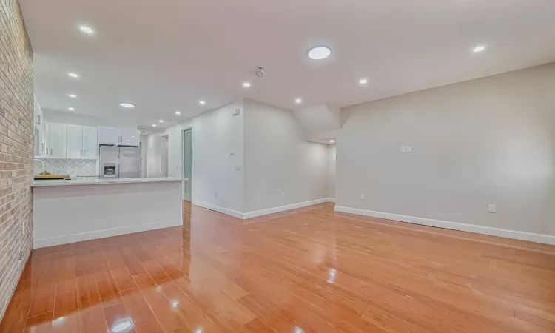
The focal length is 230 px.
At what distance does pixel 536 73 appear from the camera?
345 centimetres

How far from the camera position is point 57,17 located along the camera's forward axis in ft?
7.51

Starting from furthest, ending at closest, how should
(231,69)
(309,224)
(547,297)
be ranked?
(309,224) > (231,69) > (547,297)

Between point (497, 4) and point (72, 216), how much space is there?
551cm

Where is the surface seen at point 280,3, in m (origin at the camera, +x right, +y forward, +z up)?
(0.02, 2.07, 1.44)

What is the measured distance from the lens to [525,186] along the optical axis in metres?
3.54

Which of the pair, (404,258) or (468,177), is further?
(468,177)

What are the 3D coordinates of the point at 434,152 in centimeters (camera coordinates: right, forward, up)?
(293, 438, 26)

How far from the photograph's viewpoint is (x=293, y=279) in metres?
2.33

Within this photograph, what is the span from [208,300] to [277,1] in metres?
2.62

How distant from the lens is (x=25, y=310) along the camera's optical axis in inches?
70.4

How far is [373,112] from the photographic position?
5.18 m

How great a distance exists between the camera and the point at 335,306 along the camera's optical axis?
187cm

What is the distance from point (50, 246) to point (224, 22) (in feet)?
12.1

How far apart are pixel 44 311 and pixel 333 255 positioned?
8.99 feet

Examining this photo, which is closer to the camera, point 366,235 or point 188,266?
point 188,266

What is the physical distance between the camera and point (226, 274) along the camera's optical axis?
243 cm

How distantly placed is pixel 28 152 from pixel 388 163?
5683mm

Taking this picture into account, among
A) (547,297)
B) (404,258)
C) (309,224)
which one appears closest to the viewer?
(547,297)

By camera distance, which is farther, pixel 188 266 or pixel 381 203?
pixel 381 203

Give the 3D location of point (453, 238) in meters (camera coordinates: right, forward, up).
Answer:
(2.76, 3.67, -1.13)

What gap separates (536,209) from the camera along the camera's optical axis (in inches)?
136

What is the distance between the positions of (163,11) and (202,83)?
188 centimetres
